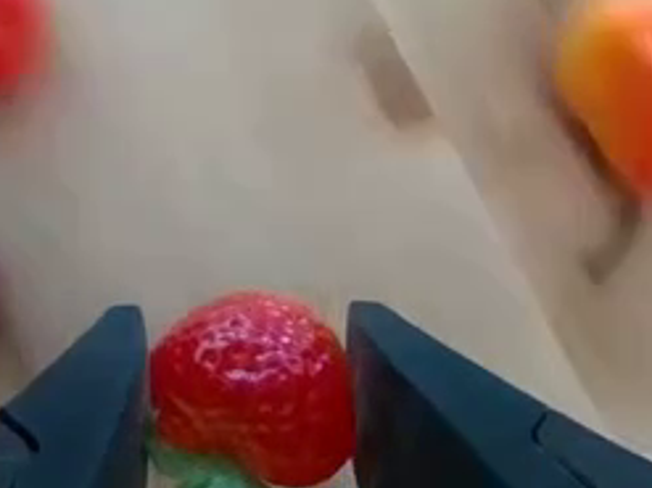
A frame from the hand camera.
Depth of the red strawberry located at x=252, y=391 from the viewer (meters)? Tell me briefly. 0.097 m or so.
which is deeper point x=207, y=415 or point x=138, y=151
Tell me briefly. Point x=138, y=151 is further.
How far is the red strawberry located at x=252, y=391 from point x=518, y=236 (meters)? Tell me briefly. Roughly 0.079 m in a straight line.
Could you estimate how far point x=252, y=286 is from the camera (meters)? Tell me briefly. Approximately 0.149 m.
